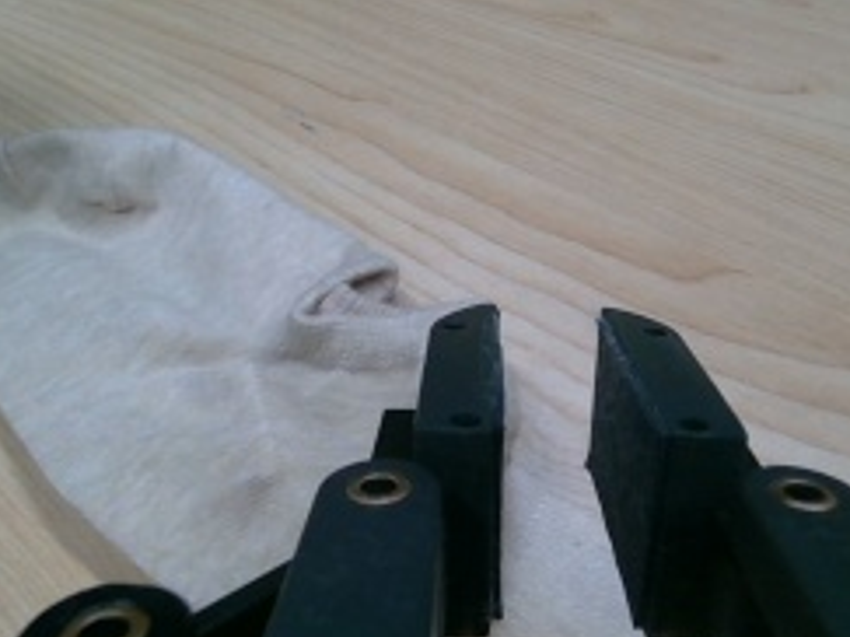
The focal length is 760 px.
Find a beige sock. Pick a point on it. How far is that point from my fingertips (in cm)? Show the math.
Where the fingertips would meet: pixel (545, 390), depth ≈ 11.2 cm
Beige sock: pixel (183, 334), depth ≈ 17.5 cm
Ahead = object depth − fingertip depth = 17.5 − 11.2 = 6.3 cm
Right of the fingertips ≈ -7.8 cm
Down from the fingertips ≈ -0.9 cm
Straight-line distance = √(ahead² + right² + down²) = √(6.3² + (-7.8)² + (-0.9)²) = 10.1 cm
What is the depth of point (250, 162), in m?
0.231
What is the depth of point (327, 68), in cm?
26.5
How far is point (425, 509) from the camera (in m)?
0.070
